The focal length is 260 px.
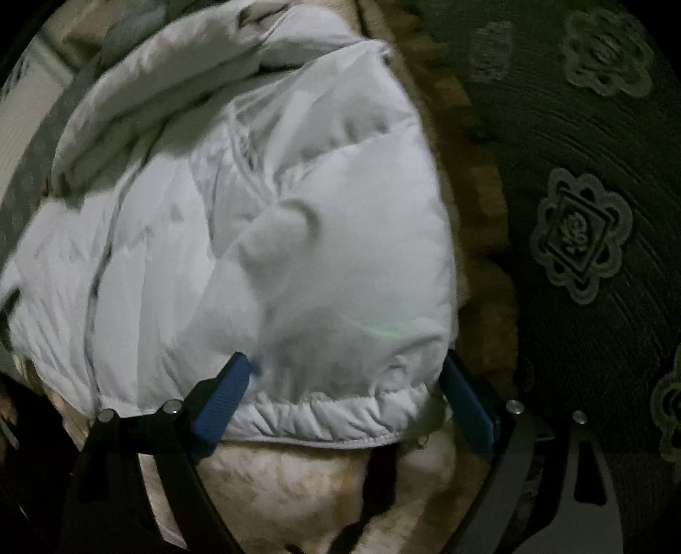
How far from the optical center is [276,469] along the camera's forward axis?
11.4cm

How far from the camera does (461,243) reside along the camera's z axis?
158mm

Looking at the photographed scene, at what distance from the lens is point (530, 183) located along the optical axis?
130mm

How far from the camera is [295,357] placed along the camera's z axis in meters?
0.107

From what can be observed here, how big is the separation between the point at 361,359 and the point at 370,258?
39mm

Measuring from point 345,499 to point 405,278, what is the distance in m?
0.119

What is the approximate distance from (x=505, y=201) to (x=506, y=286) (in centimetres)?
6.4

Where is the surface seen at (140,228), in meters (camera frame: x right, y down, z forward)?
(-0.150, -0.041, 0.150)

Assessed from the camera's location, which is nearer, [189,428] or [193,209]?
[189,428]

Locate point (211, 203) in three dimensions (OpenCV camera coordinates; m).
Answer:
(-0.085, -0.052, 0.150)

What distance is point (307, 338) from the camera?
0.342 feet

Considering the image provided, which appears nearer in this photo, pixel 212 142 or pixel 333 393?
pixel 333 393

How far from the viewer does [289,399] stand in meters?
0.110

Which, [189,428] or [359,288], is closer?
[189,428]

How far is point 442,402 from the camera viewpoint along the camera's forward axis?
0.341ft

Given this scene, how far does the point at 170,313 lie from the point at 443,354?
0.143 m

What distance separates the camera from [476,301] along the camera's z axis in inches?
5.81

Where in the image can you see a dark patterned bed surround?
(578, 238)
